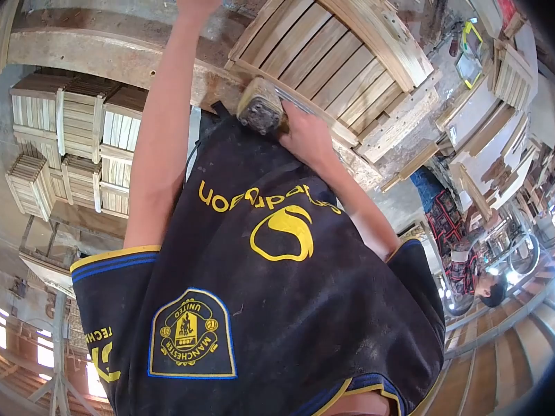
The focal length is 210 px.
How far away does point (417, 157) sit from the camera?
2.351ft

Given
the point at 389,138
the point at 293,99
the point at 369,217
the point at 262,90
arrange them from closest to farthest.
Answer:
the point at 262,90 < the point at 369,217 < the point at 293,99 < the point at 389,138

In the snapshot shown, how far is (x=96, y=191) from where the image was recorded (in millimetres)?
994

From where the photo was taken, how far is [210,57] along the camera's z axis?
0.360m

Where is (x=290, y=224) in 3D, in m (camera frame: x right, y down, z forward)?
(0.013, 0.016, 0.207)

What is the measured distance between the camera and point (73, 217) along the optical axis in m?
1.477

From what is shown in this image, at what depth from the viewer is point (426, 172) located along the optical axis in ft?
3.768

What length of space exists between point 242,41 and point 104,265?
428 millimetres

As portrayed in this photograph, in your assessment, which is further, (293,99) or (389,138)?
(389,138)

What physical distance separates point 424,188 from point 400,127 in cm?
82.6

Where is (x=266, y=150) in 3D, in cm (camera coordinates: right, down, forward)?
(-1.8, -9.9, 36.0)

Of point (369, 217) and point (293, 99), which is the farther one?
point (293, 99)

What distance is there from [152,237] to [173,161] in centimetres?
9.1

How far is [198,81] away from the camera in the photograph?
363mm

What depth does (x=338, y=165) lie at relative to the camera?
0.361 metres

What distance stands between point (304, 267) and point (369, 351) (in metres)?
0.094

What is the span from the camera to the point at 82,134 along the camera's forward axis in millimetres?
676

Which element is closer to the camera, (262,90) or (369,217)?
(262,90)

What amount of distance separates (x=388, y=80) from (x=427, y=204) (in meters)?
1.023

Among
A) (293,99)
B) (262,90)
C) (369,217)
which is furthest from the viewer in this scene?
(293,99)

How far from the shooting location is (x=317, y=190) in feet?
1.209

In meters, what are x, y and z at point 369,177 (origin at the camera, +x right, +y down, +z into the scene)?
(0.336, -0.112, 0.723)

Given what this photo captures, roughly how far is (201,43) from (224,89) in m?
0.126
